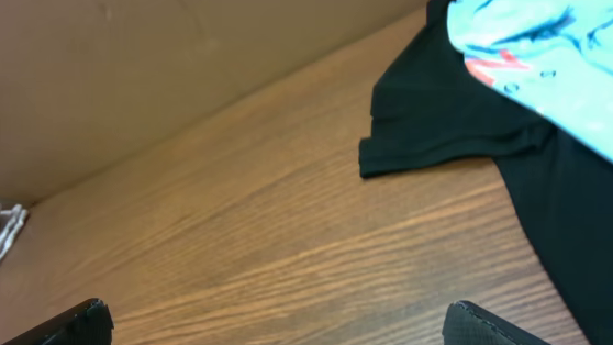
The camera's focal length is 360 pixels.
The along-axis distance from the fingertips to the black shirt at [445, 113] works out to 261 mm.
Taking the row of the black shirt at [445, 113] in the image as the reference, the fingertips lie below it.
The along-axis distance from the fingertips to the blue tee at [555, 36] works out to 281 mm.
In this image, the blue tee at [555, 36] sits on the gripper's right.
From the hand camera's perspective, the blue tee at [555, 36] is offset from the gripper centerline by 64 mm up.
